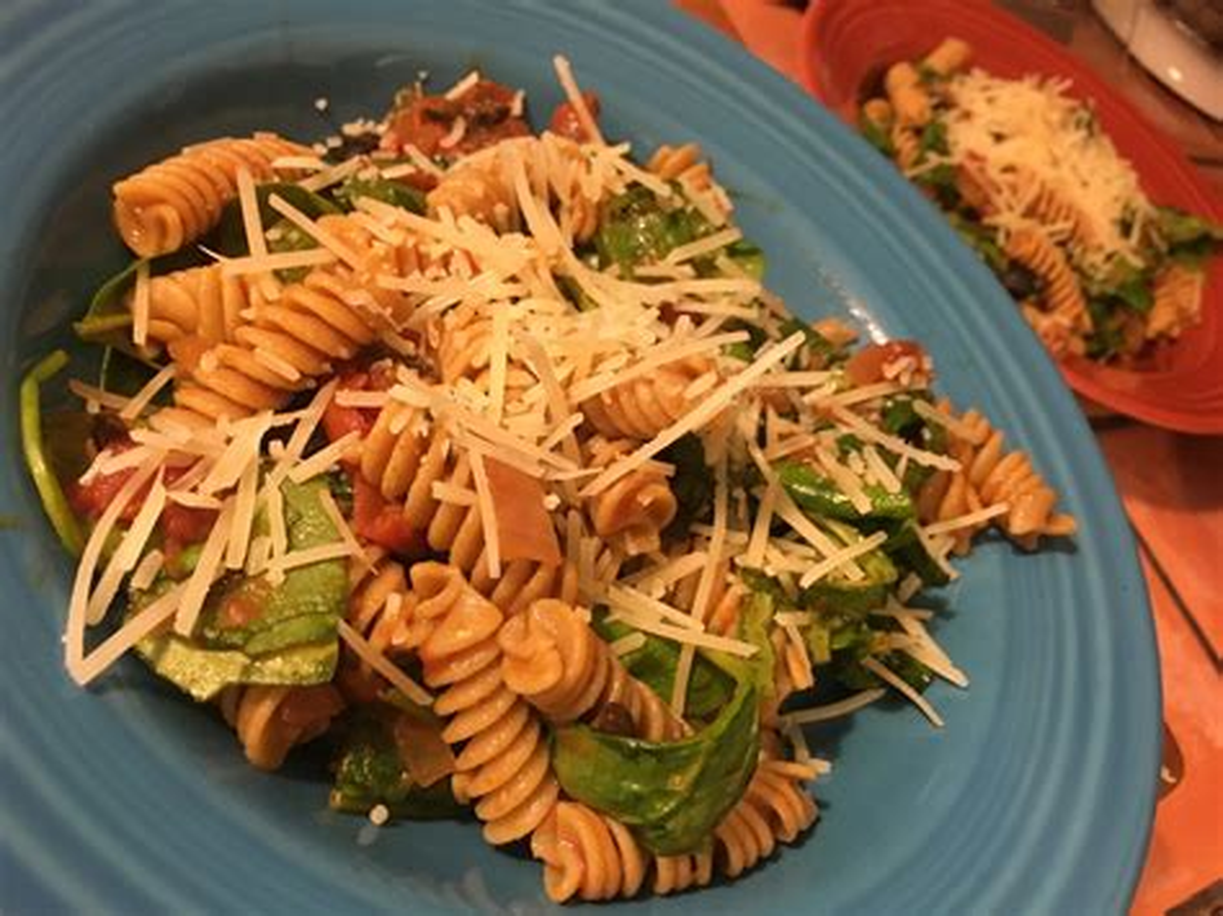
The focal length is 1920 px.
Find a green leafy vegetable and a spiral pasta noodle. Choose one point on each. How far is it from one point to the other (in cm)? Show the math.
Green leafy vegetable: pixel (261, 615), depth ~ 30.6 cm
Spiral pasta noodle: pixel (481, 705), depth ~ 31.5 cm
Gap in the image plane ~ 3.8 cm
Depth gap = 31.5 - 30.6 = 0.9 cm
Straight-line distance = sqrt(gap in the image plane**2 + depth gap**2) = sqrt(3.8**2 + 0.9**2) = 3.9 cm
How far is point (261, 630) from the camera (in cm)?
30.5
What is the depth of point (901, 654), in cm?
37.2
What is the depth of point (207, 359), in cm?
32.6
